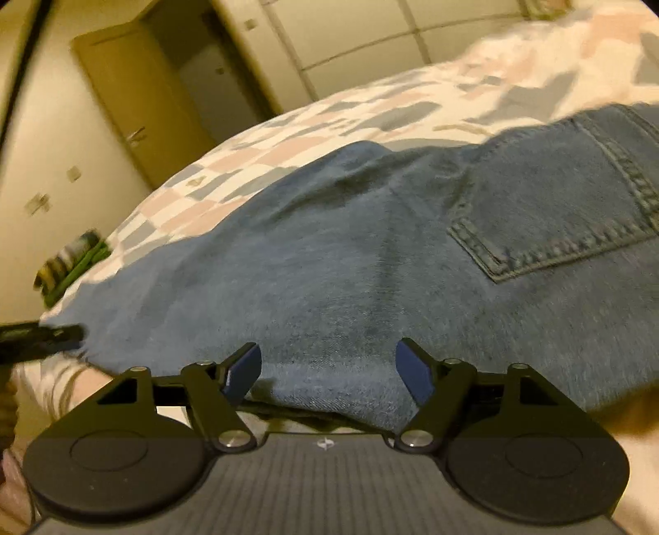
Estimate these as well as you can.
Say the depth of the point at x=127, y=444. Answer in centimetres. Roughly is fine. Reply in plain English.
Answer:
From the lens, the point at x=127, y=444 is about 5 cm away.
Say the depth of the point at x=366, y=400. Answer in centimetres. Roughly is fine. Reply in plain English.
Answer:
From the lens, the point at x=366, y=400 is about 13 cm away.
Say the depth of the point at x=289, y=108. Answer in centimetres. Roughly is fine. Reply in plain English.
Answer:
From the lens, the point at x=289, y=108 is about 193 cm away.
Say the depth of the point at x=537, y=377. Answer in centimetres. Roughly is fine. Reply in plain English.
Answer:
From the lens, the point at x=537, y=377 is about 7 cm away.
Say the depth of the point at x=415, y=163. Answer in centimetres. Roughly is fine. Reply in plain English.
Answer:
From the lens, the point at x=415, y=163 is about 23 cm away.
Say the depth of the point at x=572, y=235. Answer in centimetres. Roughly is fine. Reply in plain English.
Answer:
From the lens, the point at x=572, y=235 is about 10 cm away.
